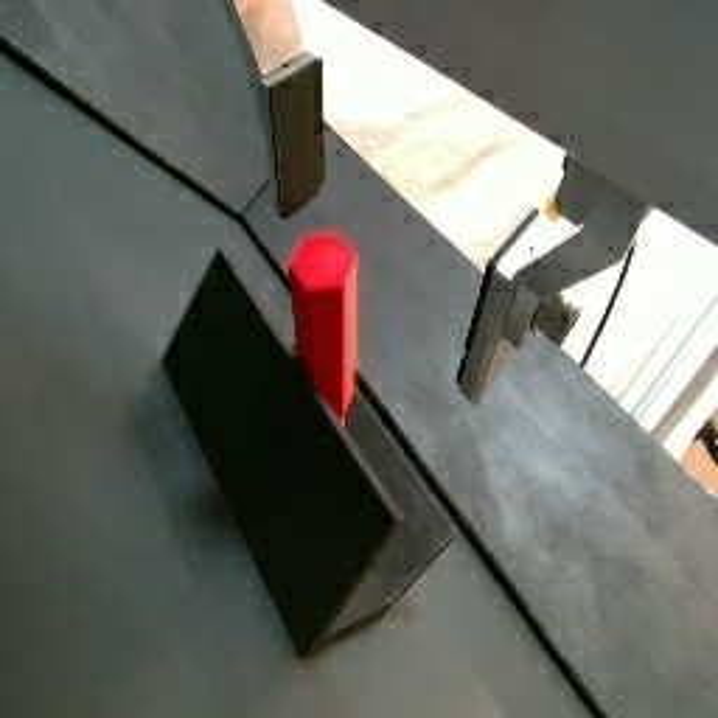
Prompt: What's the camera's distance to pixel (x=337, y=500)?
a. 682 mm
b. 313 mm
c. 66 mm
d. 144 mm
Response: d

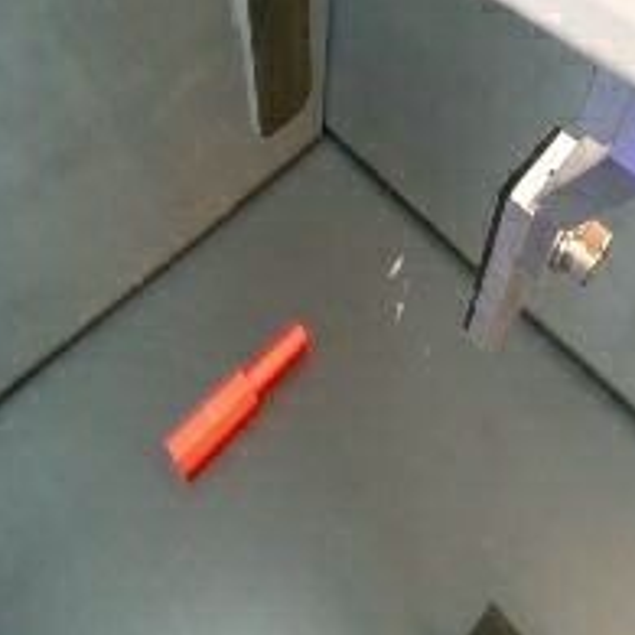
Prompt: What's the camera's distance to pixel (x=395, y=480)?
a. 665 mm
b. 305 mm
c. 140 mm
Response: b

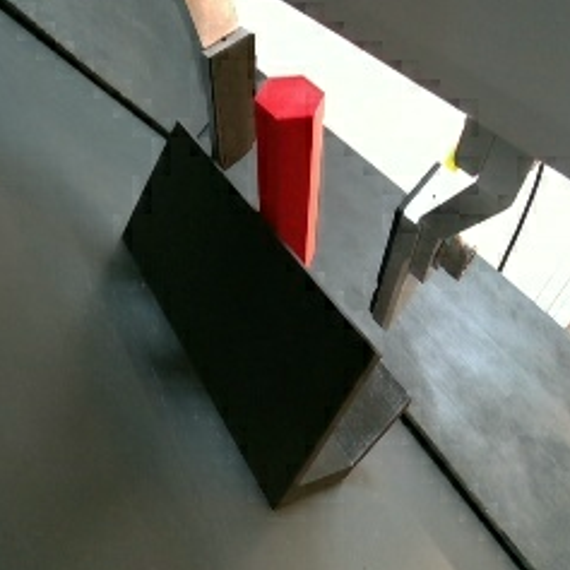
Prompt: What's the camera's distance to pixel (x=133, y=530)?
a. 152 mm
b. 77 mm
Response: b

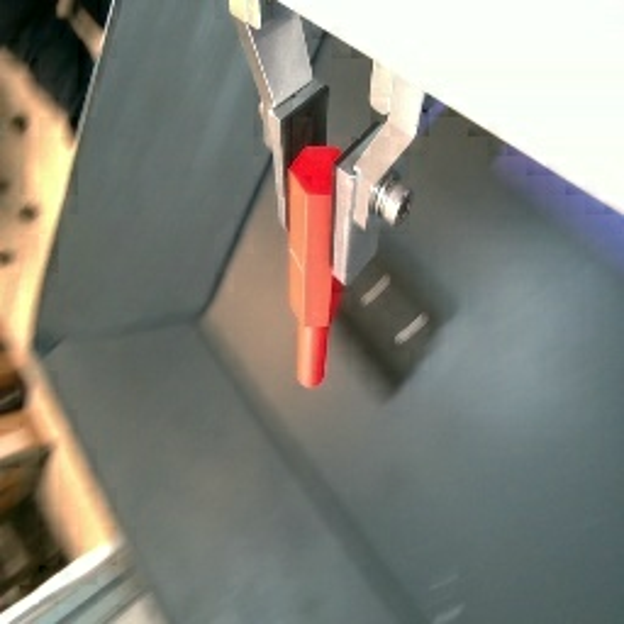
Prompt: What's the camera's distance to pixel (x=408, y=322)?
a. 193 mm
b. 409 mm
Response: b

